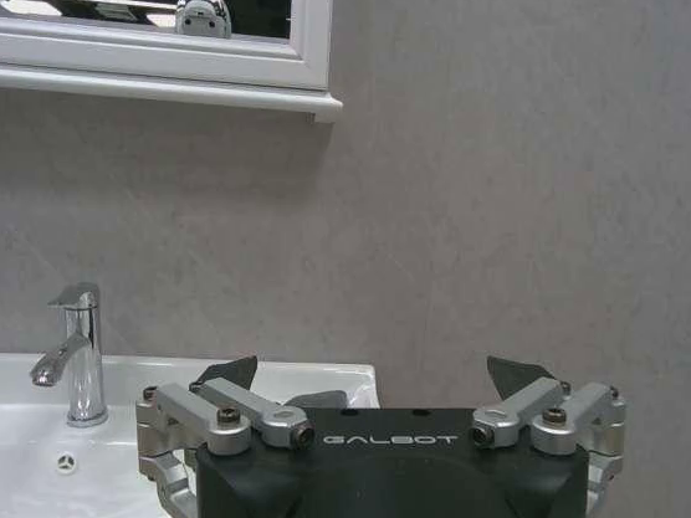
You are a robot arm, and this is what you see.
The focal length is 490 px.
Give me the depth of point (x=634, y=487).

84.4 cm

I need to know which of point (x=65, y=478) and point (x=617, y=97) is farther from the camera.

point (x=617, y=97)

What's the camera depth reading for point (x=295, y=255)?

72.4 cm

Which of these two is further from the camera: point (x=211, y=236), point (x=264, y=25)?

point (x=211, y=236)

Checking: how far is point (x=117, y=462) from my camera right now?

61.9 cm

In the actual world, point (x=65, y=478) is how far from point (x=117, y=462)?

6.4 cm

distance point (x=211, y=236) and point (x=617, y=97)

64.9 cm

